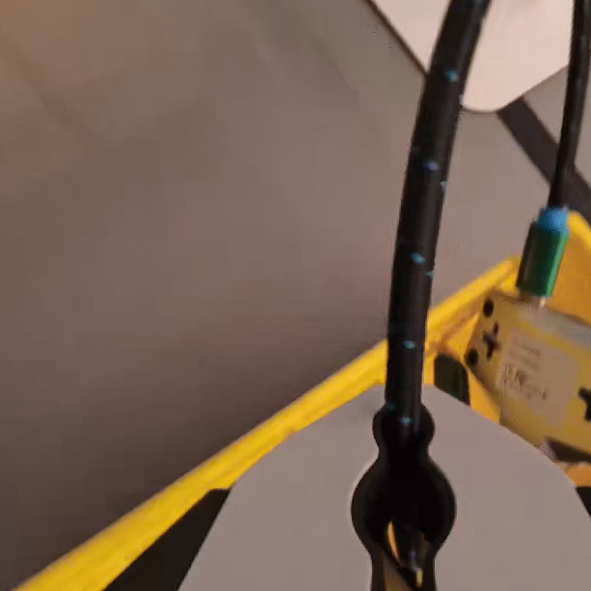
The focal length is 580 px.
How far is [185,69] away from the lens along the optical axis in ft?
1.19

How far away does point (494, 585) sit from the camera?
0.07 meters

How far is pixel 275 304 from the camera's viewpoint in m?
0.32

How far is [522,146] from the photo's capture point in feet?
1.20

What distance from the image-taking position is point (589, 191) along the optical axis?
357mm
